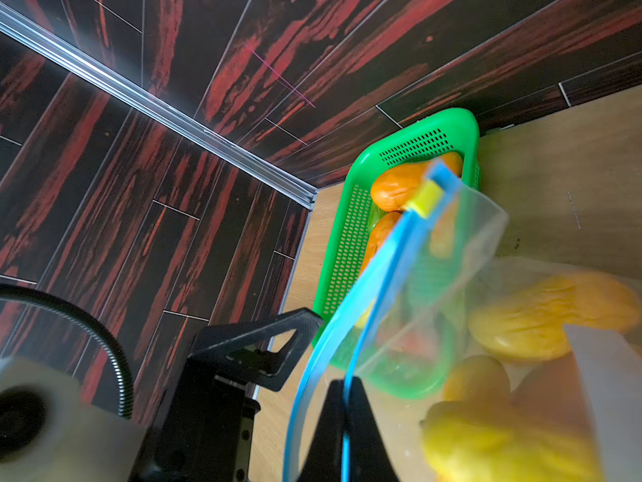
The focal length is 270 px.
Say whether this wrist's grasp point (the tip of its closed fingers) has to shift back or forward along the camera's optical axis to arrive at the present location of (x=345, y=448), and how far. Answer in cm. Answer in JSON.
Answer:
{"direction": "back", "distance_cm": 2.3}

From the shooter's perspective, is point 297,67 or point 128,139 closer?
point 297,67

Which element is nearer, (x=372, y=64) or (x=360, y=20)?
(x=360, y=20)

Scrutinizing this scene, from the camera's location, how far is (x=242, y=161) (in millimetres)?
780

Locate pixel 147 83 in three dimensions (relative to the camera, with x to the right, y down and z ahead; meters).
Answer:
(-0.375, -0.320, 0.611)

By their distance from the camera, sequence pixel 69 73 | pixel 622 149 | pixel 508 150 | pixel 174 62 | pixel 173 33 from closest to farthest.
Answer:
1. pixel 622 149
2. pixel 508 150
3. pixel 173 33
4. pixel 174 62
5. pixel 69 73

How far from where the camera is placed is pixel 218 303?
2.540 feet

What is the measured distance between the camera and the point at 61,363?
60.4cm

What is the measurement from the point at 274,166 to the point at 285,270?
307 millimetres

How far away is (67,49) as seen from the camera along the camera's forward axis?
1.896 feet

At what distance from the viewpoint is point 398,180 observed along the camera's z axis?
0.435 m

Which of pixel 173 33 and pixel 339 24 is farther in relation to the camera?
pixel 173 33

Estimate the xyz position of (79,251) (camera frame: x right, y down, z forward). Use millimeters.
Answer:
(-520, 20, 619)

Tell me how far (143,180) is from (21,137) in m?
0.203

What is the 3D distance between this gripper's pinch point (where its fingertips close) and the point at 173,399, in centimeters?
10.3

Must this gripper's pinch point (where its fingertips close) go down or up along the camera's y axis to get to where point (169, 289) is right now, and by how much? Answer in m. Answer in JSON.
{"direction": "down", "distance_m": 0.064}

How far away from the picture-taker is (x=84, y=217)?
2.048ft

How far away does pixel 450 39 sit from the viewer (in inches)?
12.34

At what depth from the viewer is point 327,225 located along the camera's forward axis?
0.728 meters

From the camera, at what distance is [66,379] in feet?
0.362

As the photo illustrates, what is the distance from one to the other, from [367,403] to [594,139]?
1.388ft

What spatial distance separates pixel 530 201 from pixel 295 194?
0.651 metres

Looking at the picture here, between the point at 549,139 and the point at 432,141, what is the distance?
15.5 cm

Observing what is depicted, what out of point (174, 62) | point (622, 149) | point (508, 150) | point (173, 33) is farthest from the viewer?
point (174, 62)

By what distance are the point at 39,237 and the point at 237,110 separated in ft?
1.530

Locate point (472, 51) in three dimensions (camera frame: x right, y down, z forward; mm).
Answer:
(186, -217, 317)

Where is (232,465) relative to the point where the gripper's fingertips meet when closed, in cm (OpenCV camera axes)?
(-5.6, 6.6, 5.8)
